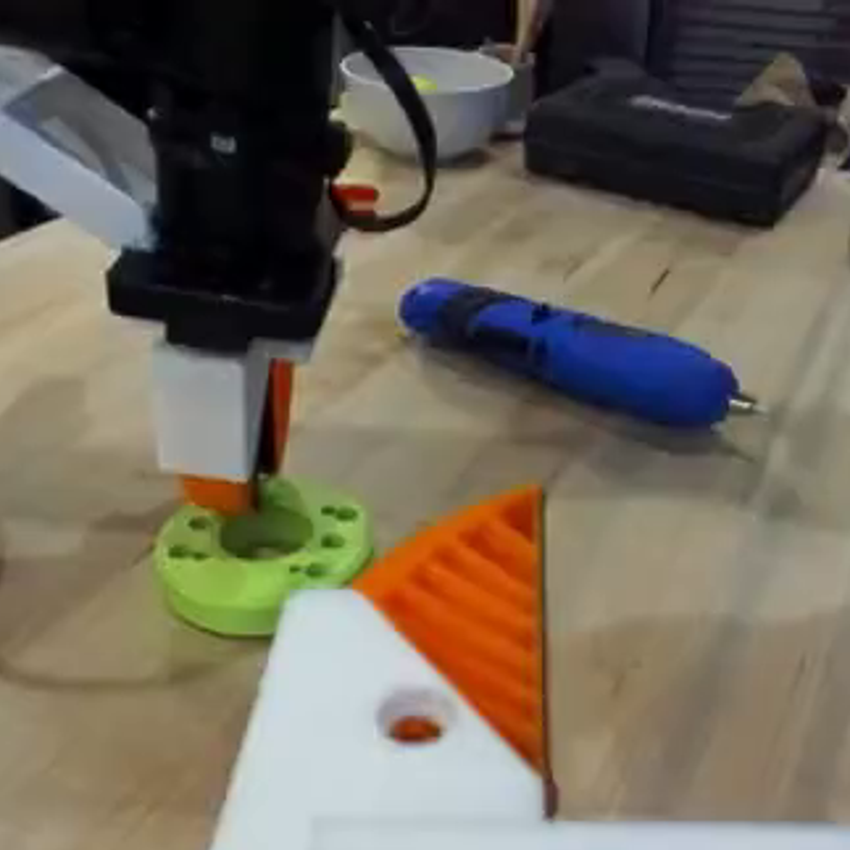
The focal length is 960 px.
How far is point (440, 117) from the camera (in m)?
0.81
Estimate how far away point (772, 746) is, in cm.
35.7
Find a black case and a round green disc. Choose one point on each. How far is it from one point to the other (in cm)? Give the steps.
Black case: pixel (727, 161), depth ≈ 75.7 cm
Round green disc: pixel (235, 561), depth ≈ 38.7 cm
Difference in the image plane ≈ 39.5 cm
Depth difference = 75.7 − 38.7 = 37.0 cm
Distance = √(difference in the image plane² + depth difference²) = √(39.5² + 37.0²) = 54.1 cm
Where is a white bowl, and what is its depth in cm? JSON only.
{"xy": [480, 109], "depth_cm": 82.3}
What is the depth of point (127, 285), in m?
0.31
